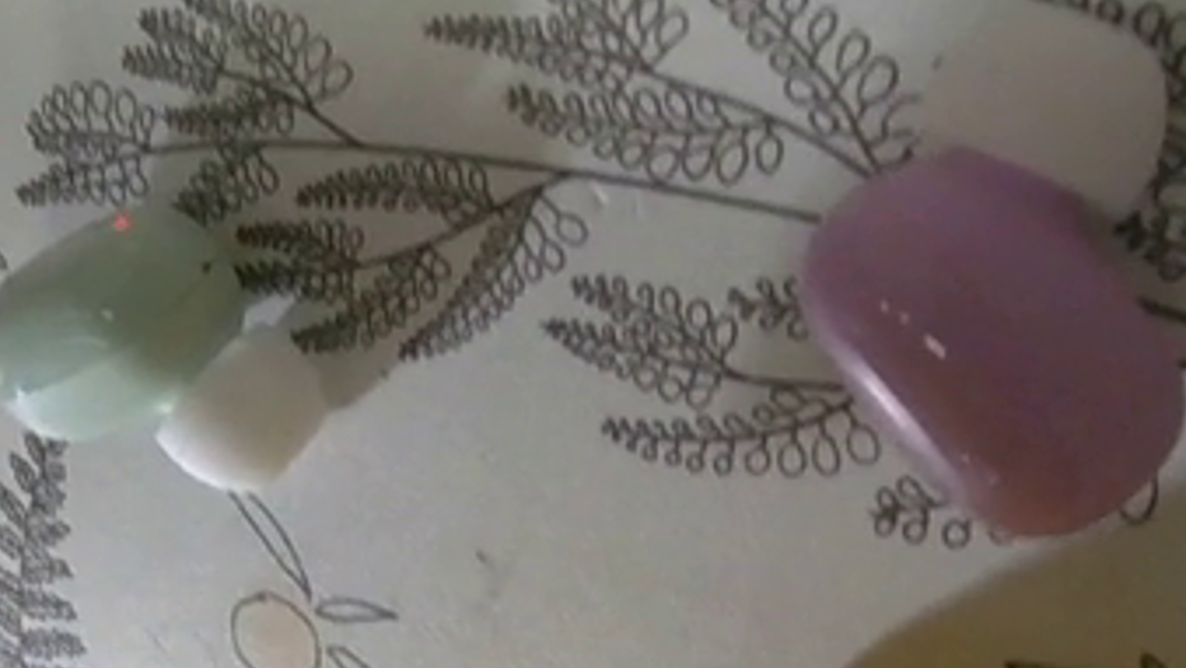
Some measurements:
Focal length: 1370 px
[request] width of the earbud at x=984, y=330?
[reply] roughly 0.017 meters
[request] what is distance of the earbud at x=984, y=330 to the camera
[reply] roughly 0.068 meters
